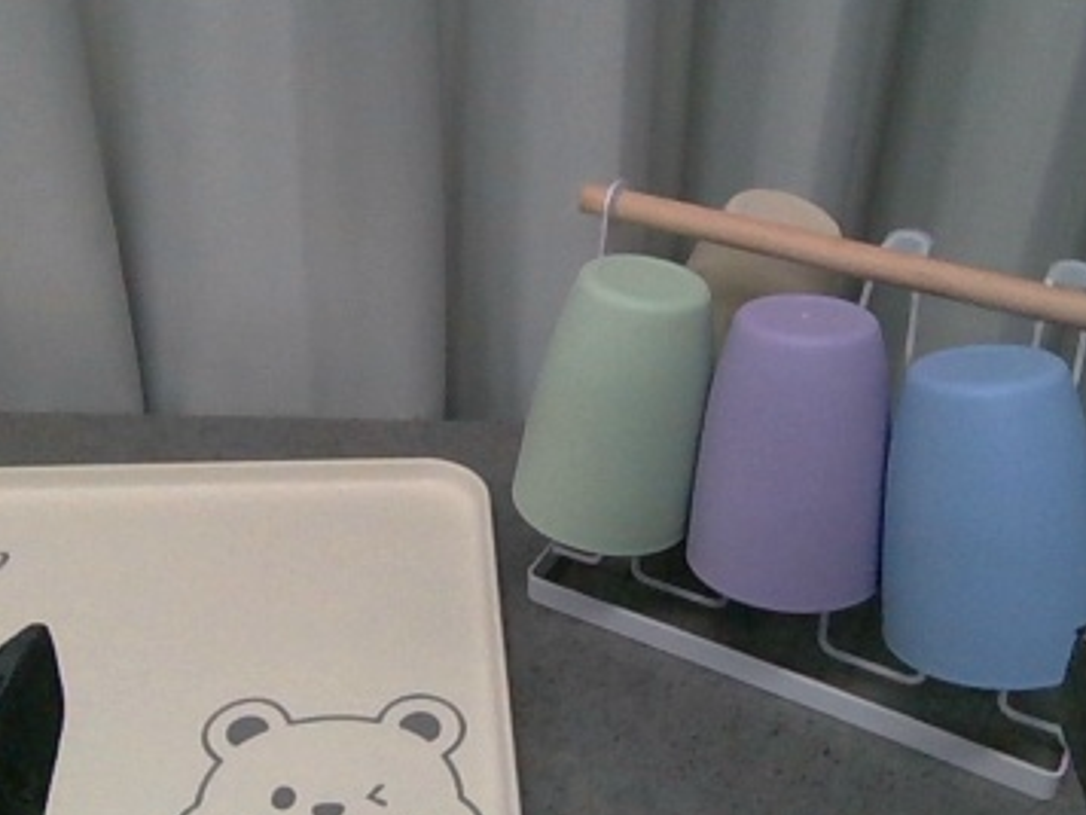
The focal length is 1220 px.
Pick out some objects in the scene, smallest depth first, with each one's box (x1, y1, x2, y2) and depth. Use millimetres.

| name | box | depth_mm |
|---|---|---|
| purple cup | [686, 293, 891, 614] | 446 |
| green cup | [512, 253, 714, 556] | 477 |
| beige cup | [686, 189, 845, 345] | 515 |

